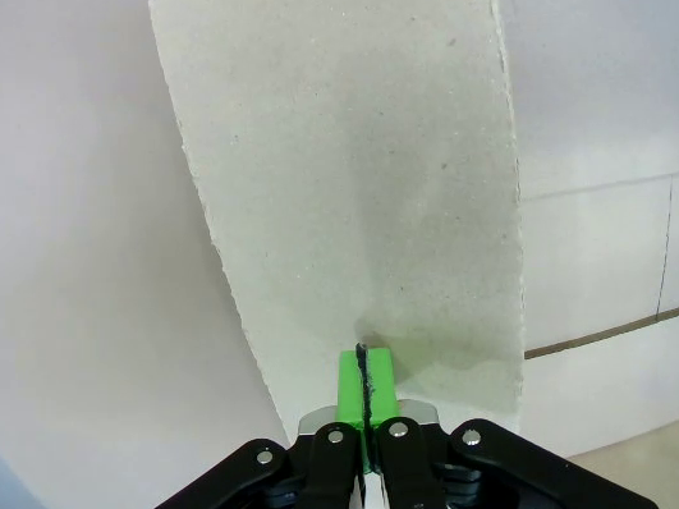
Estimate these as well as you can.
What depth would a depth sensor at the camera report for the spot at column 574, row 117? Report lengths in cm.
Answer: 19.5 centimeters
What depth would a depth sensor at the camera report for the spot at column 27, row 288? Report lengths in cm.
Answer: 25.8 centimeters
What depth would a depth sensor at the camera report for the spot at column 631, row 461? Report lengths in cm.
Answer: 28.0 centimeters
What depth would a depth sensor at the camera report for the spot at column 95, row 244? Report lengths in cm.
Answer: 24.0 centimeters
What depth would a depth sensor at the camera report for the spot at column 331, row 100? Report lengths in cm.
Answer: 12.7 centimeters
